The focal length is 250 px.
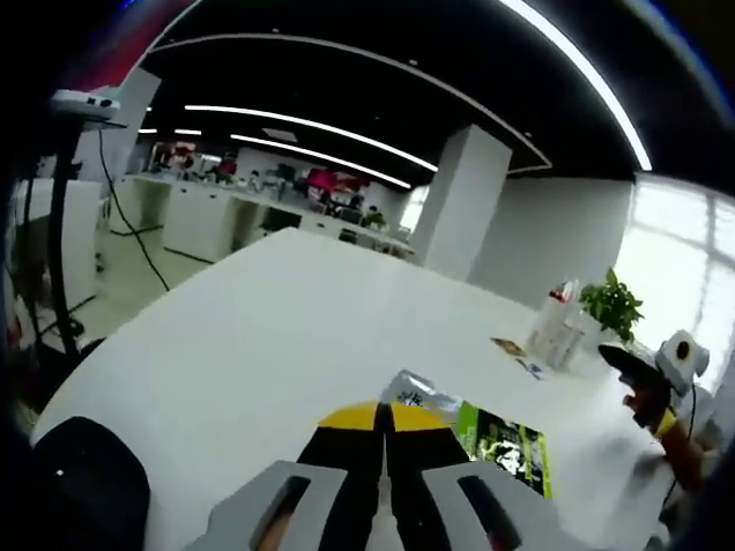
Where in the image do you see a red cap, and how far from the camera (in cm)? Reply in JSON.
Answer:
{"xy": [558, 295], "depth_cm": 38.2}

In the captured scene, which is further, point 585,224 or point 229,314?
point 585,224

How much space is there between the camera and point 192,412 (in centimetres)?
9.4

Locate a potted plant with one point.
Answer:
(613, 305)

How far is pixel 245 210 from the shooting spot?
260.6 cm

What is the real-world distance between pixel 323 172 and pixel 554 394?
17.163 feet

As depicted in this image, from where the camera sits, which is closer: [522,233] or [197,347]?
[197,347]

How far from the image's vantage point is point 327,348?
0.724 feet

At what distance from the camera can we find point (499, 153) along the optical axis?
2.611 metres

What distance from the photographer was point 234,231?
8.192 ft

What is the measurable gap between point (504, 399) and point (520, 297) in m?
3.168

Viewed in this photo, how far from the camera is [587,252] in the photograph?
1899mm

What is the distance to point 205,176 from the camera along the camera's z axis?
3897 millimetres

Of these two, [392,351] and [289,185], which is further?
[289,185]

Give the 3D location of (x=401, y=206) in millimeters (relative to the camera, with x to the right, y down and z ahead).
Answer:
(771, -1598, 5451)

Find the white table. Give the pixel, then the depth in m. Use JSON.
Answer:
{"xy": [264, 334], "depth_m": 0.203}

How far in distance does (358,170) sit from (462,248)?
339.4cm

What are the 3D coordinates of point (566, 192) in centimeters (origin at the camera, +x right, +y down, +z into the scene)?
(261.2, -116.3, 231.2)

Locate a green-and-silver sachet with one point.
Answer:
(483, 429)

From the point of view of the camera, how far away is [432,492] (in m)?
0.044

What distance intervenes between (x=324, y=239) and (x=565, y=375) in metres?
0.870
